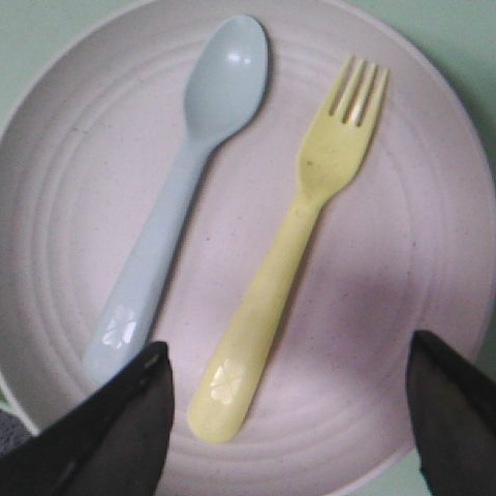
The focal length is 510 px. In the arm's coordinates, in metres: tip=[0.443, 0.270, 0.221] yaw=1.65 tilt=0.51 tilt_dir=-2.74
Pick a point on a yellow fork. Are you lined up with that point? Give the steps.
Yellow fork: pixel (337, 138)
Spot straight below the gripper: (336, 343)
Error right in the picture: about 0.003 m
Error up in the picture: about 0.082 m
Picture right, in the arm's axes = (cos(yaw), sin(yaw)) = (cos(1.65), sin(1.65)) = (-0.079, 0.997)
Picture up, in the arm's axes = (-sin(yaw), cos(yaw)) = (-0.997, -0.079)
Move = error right * picture right + error up * picture up = 0.003 * (-0.079, 0.997) + 0.082 * (-0.997, -0.079) = (-0.082, -0.003) m
Goal = tip + move = (0.443, 0.270) + (-0.082, -0.003) = (0.361, 0.267) m
Length of the move = sqrt((-0.082)^2 + (-0.003)^2) = 0.082 m
Lined up (within 0.02 m)? 0.082 >= 0.02, so no
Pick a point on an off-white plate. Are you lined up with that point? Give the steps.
Off-white plate: pixel (404, 258)
Spot straight below the gripper: (336, 343)
Error right in the picture: about 0.028 m
Error up in the picture: about 0.033 m
Picture right, in the arm's axes = (cos(yaw), sin(yaw)) = (cos(1.65), sin(1.65)) = (-0.079, 0.997)
Picture up, in the arm's axes = (-sin(yaw), cos(yaw)) = (-0.997, -0.079)
Move = error right * picture right + error up * picture up = 0.028 * (-0.079, 0.997) + 0.033 * (-0.997, -0.079) = (-0.035, 0.025) m
Goal = tip + move = (0.443, 0.270) + (-0.035, 0.025) = (0.408, 0.295) m
Length of the move = sqrt((-0.035)^2 + 0.025^2) = 0.043 m
Lined up (within 0.02 m)? 0.043 >= 0.02, so no
